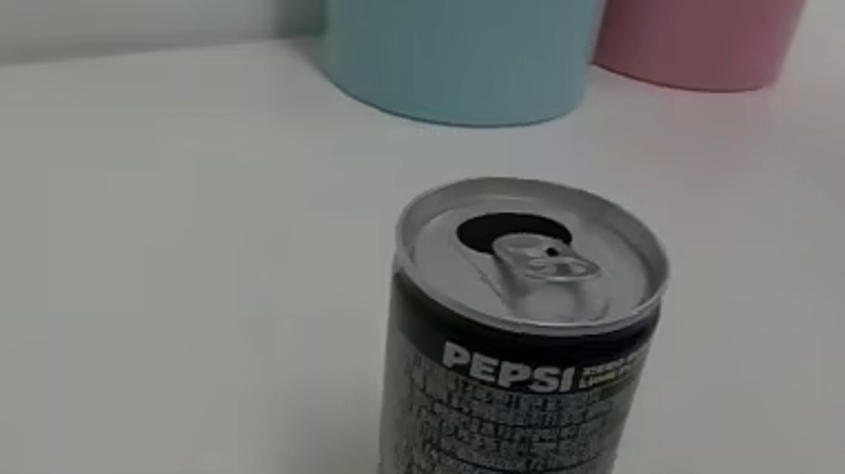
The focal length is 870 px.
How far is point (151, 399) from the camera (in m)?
0.266
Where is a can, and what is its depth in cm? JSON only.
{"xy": [517, 353], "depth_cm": 15.0}
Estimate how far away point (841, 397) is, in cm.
29.8
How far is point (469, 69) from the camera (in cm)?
42.8
